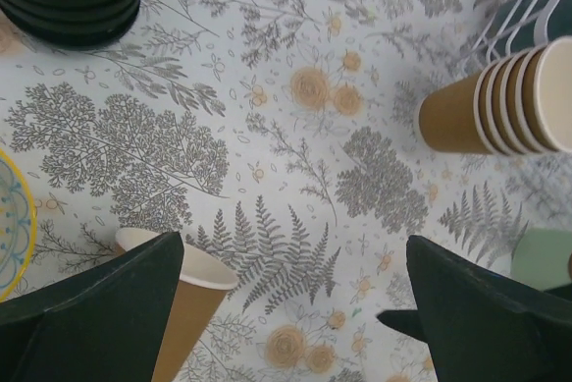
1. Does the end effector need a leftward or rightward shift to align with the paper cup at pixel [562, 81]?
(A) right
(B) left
(A)
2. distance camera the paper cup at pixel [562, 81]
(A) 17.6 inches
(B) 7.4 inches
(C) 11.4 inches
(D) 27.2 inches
(C)
